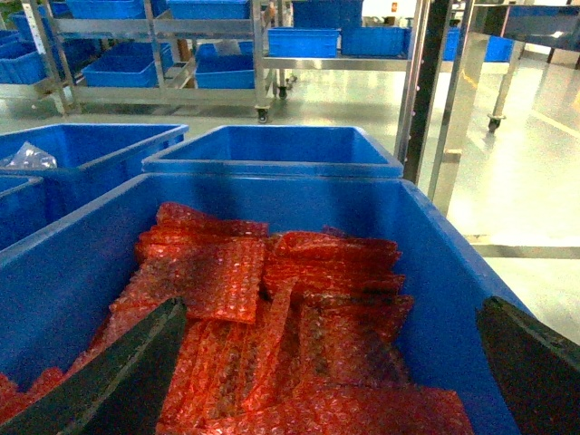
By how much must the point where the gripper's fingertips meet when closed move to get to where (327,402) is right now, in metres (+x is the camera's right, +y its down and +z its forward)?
(0.011, 0.088, 0.126)

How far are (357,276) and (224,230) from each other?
16.6 cm

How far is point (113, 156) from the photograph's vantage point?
56.8 centimetres

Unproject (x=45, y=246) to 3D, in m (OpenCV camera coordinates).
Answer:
(-0.195, 0.016, 0.283)

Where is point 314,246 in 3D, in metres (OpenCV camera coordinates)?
(0.020, 0.022, 0.387)

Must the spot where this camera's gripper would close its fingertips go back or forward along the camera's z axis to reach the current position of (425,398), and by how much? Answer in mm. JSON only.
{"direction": "forward", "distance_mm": 136}

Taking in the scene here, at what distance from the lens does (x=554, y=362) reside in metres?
0.08

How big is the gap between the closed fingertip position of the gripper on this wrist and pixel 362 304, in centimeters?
28.2

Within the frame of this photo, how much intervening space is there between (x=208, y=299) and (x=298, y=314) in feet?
0.28

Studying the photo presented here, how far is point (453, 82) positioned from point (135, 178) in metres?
0.56

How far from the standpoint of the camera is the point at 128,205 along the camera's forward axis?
404mm

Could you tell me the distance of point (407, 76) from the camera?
689 mm

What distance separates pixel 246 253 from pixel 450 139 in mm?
495

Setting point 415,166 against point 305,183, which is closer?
point 305,183

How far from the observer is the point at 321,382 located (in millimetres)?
272

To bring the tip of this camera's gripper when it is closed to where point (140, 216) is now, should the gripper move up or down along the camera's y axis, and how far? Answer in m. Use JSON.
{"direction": "up", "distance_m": 0.034}

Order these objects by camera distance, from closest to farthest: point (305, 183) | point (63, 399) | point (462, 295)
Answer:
1. point (63, 399)
2. point (462, 295)
3. point (305, 183)

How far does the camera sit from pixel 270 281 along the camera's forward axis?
0.36 m

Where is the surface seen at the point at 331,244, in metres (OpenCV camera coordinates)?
(0.038, 0.020, 0.394)

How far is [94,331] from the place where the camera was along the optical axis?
1.106ft

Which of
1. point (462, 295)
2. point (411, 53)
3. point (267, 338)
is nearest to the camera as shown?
point (462, 295)

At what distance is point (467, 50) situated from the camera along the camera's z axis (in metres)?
0.61

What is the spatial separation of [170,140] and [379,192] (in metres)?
0.54

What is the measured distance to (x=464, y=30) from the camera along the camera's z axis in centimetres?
61.7

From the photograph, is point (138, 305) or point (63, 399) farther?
point (138, 305)

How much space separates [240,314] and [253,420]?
0.11 meters

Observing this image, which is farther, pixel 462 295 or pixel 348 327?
pixel 348 327
